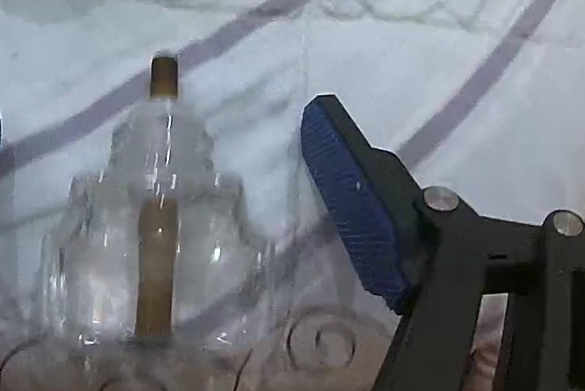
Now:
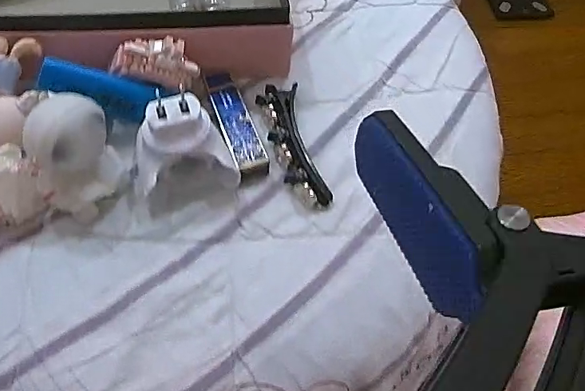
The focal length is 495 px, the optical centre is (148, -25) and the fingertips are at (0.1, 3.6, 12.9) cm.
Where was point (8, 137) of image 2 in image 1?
out of view
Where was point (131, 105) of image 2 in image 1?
out of view
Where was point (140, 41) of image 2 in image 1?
out of view
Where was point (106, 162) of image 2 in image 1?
out of view
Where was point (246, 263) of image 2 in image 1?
[329, 59]
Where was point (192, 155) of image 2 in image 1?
out of view
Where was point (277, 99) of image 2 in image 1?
out of view
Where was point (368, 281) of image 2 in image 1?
[528, 120]
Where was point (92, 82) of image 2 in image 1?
out of view
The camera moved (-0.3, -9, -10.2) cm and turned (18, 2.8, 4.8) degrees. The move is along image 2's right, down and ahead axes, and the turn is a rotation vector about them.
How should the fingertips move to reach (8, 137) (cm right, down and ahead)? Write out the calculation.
Same point in image 1: out of view, so can't triangulate
Estimated depth ≈ 28.4 cm
Right of the camera ≈ -8.6 cm
Down from the camera ≈ 9.9 cm
From the fingertips = (right, down, depth) - fingertips = (-8.6, 9.9, 28.4) - (0.1, 3.6, 12.9) = (-8.7, 6.3, 15.5) cm
Between the fingers? no
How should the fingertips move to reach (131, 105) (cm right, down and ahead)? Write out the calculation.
Same point in image 1: out of view, so can't triangulate
Estimated depth ≈ 29.3 cm
Right of the camera = (x - centre x) × depth / focal length = (131 - 148) × 29.3 / 495 = -1.0 cm
Down from the camera = (y - centre y) × depth / focal length = (105 - (-25)) × 29.3 / 495 = 7.7 cm
From the fingertips = (right, down, depth) - fingertips = (-1.0, 7.7, 29.3) - (0.1, 3.6, 12.9) = (-1.1, 4.1, 16.4) cm
Between the fingers? no
